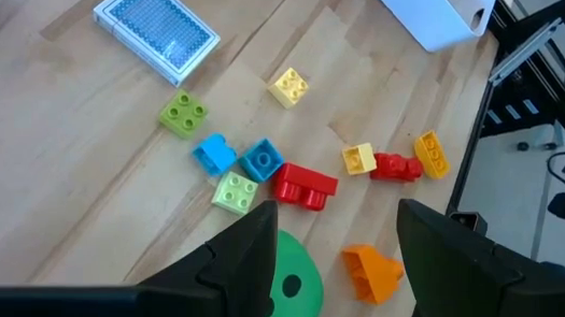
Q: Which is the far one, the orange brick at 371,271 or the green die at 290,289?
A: The orange brick
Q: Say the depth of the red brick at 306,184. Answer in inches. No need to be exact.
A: 14 in
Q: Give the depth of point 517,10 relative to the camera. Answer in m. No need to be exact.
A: 0.69 m
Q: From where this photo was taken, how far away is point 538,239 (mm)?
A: 2035 mm
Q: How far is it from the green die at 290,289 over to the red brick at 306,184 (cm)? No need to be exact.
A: 11 cm
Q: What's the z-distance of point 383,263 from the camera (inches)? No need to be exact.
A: 15 in
